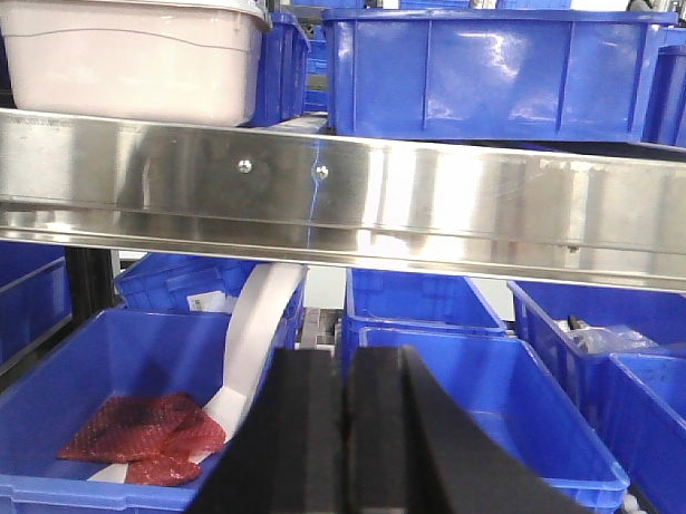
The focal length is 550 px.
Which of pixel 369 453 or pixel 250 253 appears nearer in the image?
pixel 369 453

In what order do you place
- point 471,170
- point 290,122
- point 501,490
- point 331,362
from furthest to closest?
point 290,122 → point 471,170 → point 331,362 → point 501,490

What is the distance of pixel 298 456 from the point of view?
0.082m

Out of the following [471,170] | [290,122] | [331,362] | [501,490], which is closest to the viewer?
[501,490]

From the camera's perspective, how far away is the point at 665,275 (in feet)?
1.480

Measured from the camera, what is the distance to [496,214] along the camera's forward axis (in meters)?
0.431

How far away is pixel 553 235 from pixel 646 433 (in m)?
0.598

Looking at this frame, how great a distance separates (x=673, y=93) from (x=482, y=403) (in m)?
0.581

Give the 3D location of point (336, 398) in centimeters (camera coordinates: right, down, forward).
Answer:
(-0.1, 2.5, 9.9)

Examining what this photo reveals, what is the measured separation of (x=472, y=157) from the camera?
414 millimetres

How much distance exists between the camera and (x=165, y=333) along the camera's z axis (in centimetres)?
94.3

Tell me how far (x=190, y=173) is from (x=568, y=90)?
51.7 centimetres

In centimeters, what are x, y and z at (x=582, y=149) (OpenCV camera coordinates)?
(29.5, -13.2, 68.1)

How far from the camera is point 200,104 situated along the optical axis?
61.3 centimetres

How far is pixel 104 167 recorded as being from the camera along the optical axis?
417 millimetres

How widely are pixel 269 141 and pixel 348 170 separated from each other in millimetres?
64

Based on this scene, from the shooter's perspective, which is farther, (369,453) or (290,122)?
(290,122)

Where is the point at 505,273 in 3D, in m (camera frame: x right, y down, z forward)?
(0.130, 0.013, 0.443)

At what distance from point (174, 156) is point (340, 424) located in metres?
0.359

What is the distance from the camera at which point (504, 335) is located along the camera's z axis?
3.141ft

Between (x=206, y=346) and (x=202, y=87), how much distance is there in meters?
0.490

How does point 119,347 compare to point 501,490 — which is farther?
point 119,347

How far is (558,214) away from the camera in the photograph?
43.2 cm
